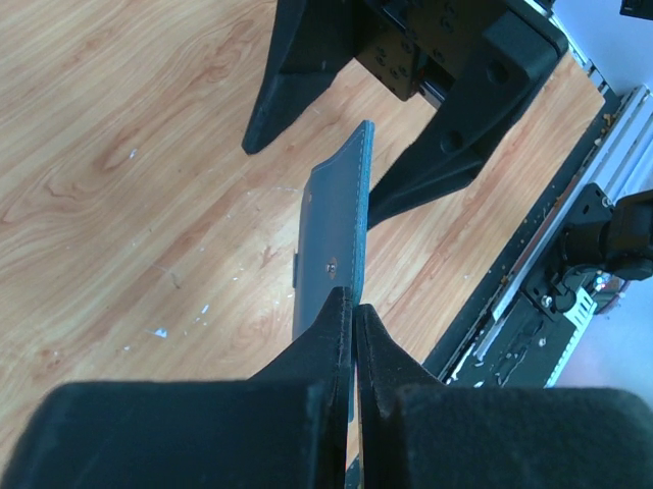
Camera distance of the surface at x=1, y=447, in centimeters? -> 35.2 centimeters
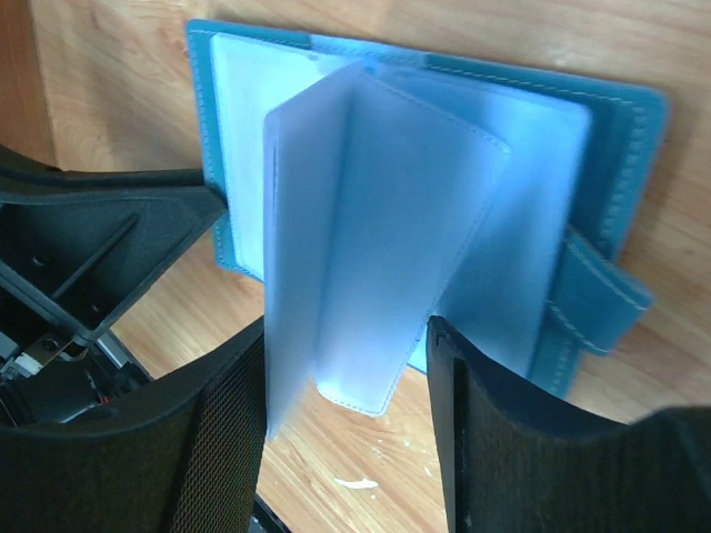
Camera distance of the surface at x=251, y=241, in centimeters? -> 20.4 centimeters
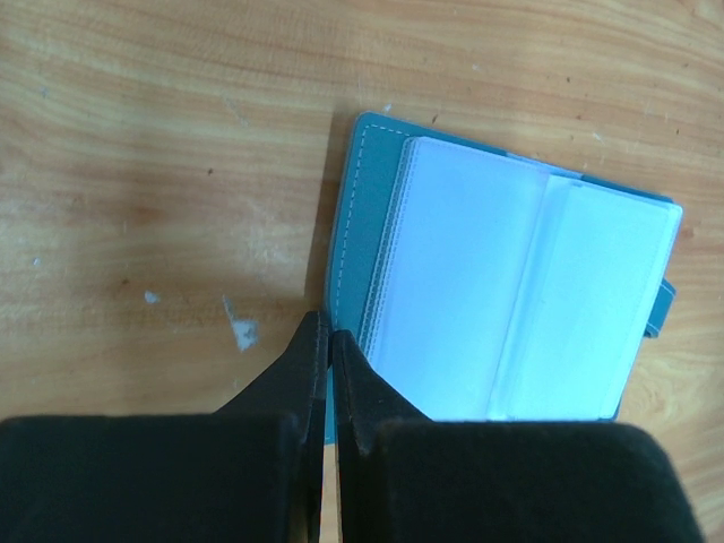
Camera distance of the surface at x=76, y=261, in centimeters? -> 12.0 centimeters
